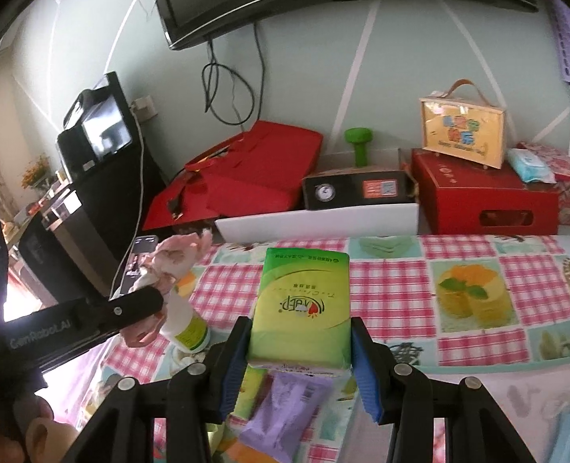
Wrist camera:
Input: Locate any cloth with one point. If it isn't there, say "None".
Output: (x=172, y=255)
Input: Find the purple packet and give the pixel. If it isn't there, say "None".
Output: (x=287, y=411)
Input: If you measured straight from the spot at pixel (x=150, y=300) to the spot at pixel (x=502, y=207) with a ruler, what would you get? Tell me briefly.
Output: Best guess: 546 mm.
Input: Say how far the spot at pixel (x=165, y=187) is from the spot at pixel (x=286, y=431). Tell me briefly.
Output: Just about 817 mm.
